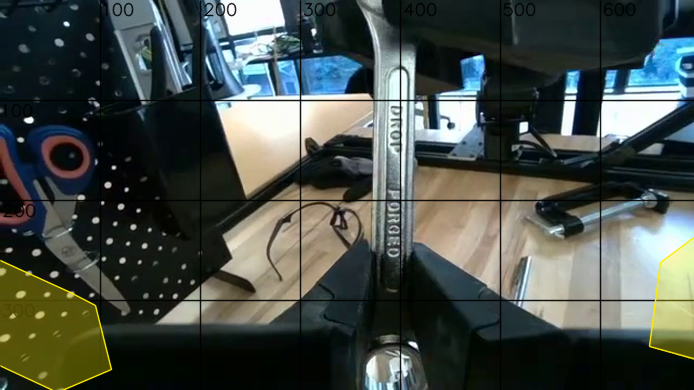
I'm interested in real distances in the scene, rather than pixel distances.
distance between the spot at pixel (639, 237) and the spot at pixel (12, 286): 65.4 centimetres
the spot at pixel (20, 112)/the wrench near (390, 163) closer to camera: the wrench near (390, 163)
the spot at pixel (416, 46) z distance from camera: 9.5 centimetres
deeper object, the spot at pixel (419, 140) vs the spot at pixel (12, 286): the spot at pixel (419, 140)
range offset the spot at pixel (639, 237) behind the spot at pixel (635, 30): 32.5 centimetres
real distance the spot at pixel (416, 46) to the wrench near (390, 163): 3.3 centimetres
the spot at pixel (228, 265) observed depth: 53.0 centimetres
